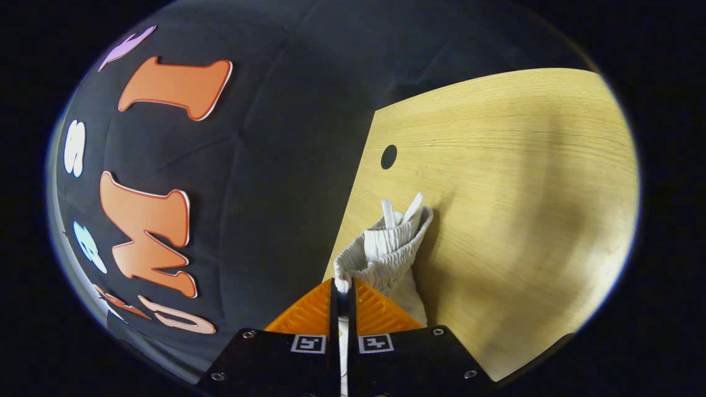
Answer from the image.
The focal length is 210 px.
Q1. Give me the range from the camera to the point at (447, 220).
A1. 22.9 centimetres

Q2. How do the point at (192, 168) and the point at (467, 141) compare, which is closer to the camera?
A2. The point at (467, 141)

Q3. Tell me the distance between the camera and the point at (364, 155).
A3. 50.6 centimetres

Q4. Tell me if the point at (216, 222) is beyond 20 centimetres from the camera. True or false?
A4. True

